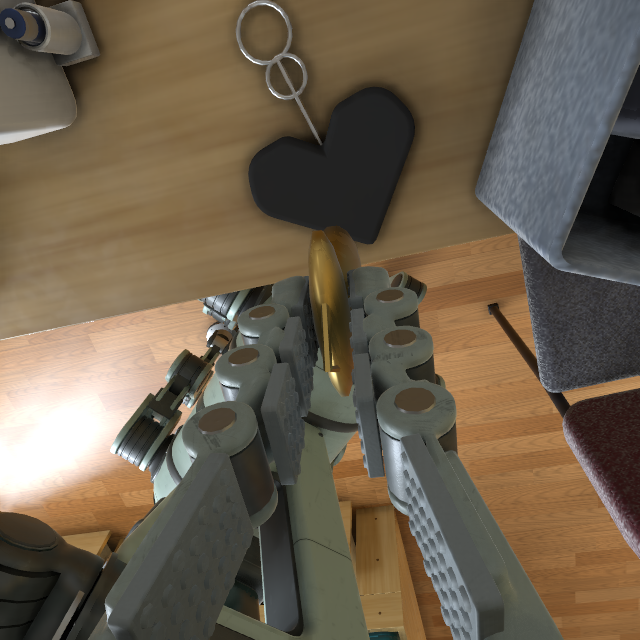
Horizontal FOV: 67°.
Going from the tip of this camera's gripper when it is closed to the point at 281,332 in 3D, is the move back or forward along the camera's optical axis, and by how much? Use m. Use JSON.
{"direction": "back", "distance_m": 0.022}

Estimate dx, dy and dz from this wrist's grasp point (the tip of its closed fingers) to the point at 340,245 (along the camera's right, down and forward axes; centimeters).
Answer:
(0.3, -2.9, 2.2)

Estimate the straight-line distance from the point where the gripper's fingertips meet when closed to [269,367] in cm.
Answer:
4.0

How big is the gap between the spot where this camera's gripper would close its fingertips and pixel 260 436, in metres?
0.057

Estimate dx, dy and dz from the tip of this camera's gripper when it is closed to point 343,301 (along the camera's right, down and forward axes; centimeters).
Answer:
(0.3, -0.8, -0.5)

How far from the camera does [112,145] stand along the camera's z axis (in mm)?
334

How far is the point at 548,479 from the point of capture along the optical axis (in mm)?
1494

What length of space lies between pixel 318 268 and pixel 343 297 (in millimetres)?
14

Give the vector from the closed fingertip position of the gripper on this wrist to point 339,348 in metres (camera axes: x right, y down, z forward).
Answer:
(0.002, 0.006, -0.005)

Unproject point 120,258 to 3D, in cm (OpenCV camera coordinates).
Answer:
(-15.3, -4.7, 36.9)

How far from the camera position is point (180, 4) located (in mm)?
295

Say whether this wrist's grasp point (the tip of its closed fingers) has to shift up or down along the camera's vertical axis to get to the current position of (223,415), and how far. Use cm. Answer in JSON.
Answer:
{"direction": "down", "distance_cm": 1.7}

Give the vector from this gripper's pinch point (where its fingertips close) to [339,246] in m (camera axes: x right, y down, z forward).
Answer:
(0.003, -0.028, 0.021)

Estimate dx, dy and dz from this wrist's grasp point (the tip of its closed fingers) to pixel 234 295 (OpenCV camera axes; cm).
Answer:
(-13.6, -4.0, 59.5)

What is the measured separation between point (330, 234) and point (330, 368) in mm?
67

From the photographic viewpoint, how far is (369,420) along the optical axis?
0.324 ft

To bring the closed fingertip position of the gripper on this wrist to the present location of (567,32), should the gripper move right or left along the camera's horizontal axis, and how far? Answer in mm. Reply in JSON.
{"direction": "right", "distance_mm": 111}

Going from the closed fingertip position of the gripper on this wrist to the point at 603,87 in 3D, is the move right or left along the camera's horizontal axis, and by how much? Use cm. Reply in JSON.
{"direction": "right", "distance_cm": 10.2}

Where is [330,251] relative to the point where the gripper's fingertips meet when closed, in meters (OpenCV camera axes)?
(-0.001, -0.022, -0.008)

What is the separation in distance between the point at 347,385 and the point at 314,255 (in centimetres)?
4.5
